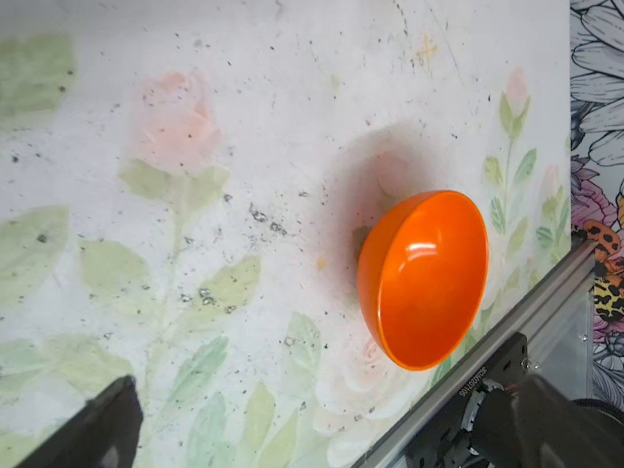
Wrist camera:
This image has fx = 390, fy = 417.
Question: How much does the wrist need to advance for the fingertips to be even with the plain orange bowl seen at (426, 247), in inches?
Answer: Around 6.7 inches

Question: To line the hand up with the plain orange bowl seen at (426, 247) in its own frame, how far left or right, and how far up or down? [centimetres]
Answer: 7.3 centimetres to the right; 8.0 centimetres down

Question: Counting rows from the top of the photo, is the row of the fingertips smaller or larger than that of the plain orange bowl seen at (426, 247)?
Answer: Larger

